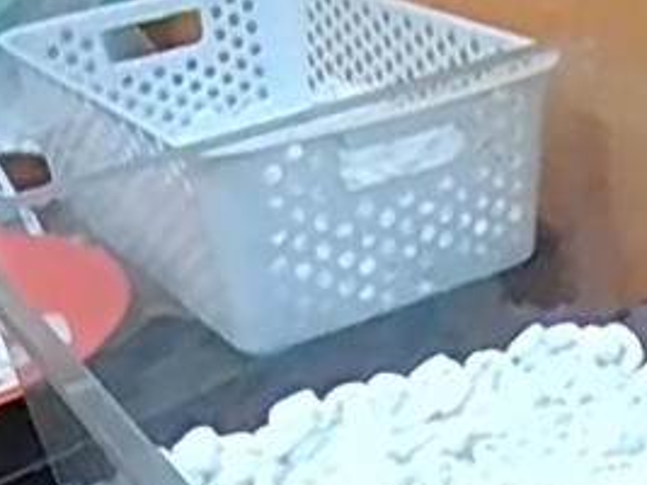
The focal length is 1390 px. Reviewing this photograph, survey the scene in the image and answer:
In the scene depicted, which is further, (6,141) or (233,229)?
(6,141)

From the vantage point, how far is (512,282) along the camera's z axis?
71.7 centimetres

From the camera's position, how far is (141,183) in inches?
28.16

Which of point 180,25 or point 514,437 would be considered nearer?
point 514,437

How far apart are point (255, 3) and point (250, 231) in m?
0.323

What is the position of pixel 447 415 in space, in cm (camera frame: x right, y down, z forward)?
(4.9, 6.8, 54.9)

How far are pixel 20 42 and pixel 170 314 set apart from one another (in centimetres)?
22.7

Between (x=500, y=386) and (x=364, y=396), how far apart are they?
0.055 m

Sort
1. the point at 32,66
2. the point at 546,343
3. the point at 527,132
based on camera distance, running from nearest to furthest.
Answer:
1. the point at 546,343
2. the point at 527,132
3. the point at 32,66

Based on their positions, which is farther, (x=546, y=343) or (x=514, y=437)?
(x=546, y=343)

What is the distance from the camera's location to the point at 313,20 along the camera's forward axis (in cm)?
91.6

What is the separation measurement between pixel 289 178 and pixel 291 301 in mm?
59

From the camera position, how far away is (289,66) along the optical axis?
0.933m

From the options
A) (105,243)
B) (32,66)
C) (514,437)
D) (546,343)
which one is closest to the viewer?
(514,437)

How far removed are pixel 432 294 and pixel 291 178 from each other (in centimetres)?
11.1

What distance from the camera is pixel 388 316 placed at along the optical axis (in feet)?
2.263

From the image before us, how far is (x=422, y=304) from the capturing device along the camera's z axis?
698 mm

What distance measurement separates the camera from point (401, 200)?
66.1cm

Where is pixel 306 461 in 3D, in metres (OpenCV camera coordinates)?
(-0.006, 0.081, 0.519)

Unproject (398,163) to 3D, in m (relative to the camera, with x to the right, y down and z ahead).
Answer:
(0.035, -0.037, 0.652)

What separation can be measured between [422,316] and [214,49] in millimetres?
297

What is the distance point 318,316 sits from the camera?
0.661 meters

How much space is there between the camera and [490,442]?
20.69 inches
